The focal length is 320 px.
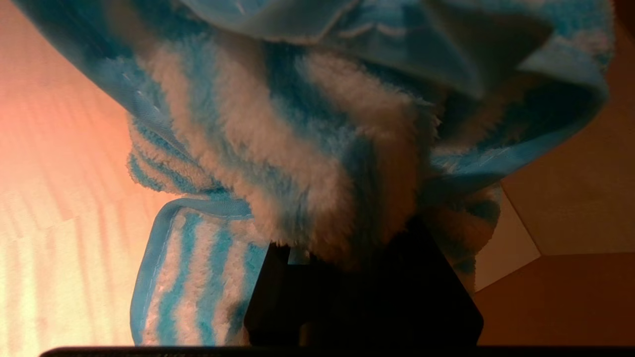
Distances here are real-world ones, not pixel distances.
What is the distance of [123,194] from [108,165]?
0.034 meters

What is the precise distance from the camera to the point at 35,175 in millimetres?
294

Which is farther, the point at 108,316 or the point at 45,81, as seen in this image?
the point at 45,81

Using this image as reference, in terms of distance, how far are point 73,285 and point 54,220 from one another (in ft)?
0.202

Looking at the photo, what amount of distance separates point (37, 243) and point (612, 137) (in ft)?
1.483

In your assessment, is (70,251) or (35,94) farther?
(35,94)

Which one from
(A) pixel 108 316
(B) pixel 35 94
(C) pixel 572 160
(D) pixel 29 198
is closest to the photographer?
(C) pixel 572 160

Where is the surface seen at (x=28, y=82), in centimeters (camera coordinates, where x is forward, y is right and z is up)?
(31.9, -29.2, 9.6)

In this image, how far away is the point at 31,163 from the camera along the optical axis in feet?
0.975

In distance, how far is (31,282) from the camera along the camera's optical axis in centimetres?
27.0

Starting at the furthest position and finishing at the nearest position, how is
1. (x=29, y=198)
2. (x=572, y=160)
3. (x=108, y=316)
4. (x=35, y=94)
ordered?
(x=35, y=94), (x=29, y=198), (x=108, y=316), (x=572, y=160)

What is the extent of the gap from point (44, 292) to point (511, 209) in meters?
0.431

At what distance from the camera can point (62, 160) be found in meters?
0.300

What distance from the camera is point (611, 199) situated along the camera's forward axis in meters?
0.225

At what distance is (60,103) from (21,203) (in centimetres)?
10.1

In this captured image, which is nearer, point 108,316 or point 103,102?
point 108,316

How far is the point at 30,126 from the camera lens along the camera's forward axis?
307mm

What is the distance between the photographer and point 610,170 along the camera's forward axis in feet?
0.714

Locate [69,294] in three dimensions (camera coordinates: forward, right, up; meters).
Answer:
(0.269, -0.213, -0.098)

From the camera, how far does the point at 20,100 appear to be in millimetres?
314

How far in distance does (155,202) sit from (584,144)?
35.0 cm

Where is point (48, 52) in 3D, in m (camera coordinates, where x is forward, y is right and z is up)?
(0.329, -0.281, 0.130)

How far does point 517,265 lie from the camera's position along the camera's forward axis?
0.306 meters
